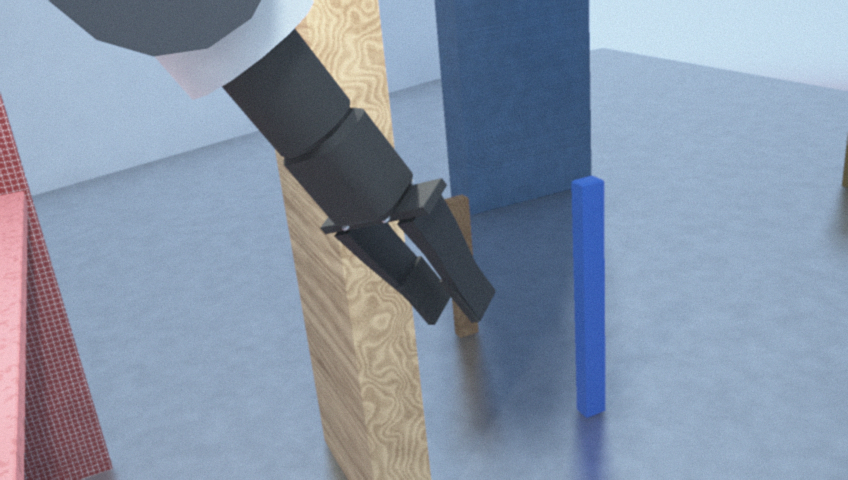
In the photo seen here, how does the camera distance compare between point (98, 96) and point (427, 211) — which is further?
point (98, 96)

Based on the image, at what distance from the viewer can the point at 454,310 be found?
2.223 meters

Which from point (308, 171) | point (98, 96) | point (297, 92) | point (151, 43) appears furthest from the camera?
point (98, 96)

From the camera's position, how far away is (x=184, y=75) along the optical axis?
0.379m

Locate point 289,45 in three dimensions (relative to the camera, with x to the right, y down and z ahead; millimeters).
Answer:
(-66, -96, 392)

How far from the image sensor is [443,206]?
0.445m

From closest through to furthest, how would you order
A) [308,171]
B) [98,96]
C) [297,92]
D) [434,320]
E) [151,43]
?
1. [151,43]
2. [297,92]
3. [308,171]
4. [434,320]
5. [98,96]

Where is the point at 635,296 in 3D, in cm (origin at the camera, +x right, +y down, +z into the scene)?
(62.9, 16.8, 237.2)

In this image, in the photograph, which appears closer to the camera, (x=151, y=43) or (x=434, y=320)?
(x=151, y=43)

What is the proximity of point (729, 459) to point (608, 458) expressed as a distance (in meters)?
0.248

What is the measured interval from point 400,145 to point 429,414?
2.391 meters

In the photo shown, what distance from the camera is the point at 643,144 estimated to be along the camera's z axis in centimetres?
375.1

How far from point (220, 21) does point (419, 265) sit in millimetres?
204

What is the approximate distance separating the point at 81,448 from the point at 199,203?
189.3 centimetres

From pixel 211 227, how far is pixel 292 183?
185.1 centimetres

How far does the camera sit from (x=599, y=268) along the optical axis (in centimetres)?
171.4

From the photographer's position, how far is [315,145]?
41.0 centimetres

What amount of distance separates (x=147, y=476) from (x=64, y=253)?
163.1 cm

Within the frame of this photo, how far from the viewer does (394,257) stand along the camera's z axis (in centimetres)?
48.5

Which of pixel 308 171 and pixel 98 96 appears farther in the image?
pixel 98 96

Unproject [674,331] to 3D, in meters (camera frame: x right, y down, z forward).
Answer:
(0.681, 0.249, 2.166)

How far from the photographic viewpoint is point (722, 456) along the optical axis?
66.19 inches

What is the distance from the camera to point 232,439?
6.231ft
